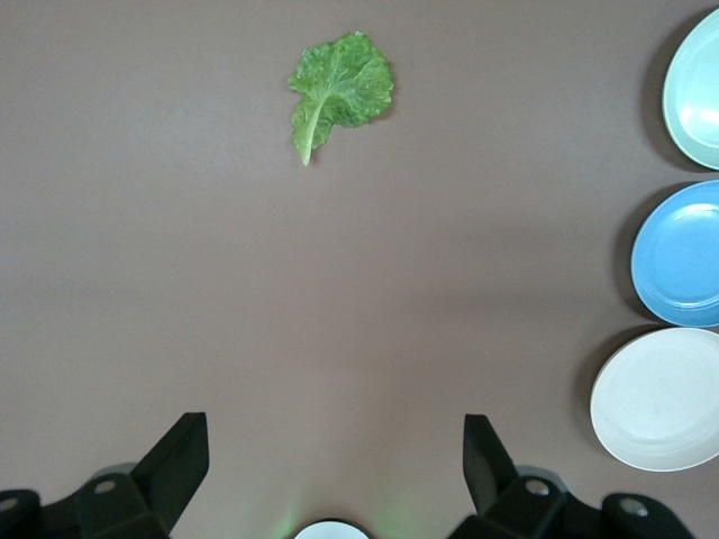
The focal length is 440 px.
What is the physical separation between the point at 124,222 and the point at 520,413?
25.35 inches

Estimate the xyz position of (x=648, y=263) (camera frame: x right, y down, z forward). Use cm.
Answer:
(38.6, -1.5, 58.3)

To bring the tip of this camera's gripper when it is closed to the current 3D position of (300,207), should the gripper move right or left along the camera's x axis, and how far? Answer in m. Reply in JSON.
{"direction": "left", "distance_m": 0.076}

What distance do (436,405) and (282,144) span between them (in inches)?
17.27

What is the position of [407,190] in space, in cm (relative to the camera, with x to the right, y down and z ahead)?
(5.9, -11.3, 58.8)

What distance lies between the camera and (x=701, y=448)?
634mm

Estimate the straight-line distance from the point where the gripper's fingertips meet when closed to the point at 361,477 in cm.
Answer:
58.7

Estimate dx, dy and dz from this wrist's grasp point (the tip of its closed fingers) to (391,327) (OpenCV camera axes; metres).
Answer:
(0.051, 0.014, 0.468)

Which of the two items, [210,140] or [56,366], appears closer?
[210,140]

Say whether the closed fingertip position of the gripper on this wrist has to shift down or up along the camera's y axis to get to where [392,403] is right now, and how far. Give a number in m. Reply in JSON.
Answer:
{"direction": "down", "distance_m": 0.134}

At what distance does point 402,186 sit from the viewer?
1.927ft

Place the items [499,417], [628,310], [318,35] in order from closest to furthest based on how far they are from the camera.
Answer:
1. [318,35]
2. [628,310]
3. [499,417]

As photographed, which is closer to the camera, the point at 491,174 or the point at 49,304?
the point at 491,174

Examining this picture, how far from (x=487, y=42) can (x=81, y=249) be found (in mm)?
624

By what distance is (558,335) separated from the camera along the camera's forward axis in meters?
0.624

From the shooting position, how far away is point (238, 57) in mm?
559

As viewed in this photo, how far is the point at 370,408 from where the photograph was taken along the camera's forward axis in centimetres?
66.2

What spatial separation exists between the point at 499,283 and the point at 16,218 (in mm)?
695

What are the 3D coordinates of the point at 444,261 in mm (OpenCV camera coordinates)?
(113, -18, 607)

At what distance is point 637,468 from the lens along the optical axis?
0.666 meters

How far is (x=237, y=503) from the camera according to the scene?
71.1cm

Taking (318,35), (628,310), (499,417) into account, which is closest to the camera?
(318,35)

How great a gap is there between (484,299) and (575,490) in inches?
13.78

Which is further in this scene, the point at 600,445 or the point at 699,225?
the point at 600,445

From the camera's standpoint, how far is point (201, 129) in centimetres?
58.0

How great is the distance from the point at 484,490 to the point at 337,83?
20.53 inches

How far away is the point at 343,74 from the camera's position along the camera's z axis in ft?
1.784
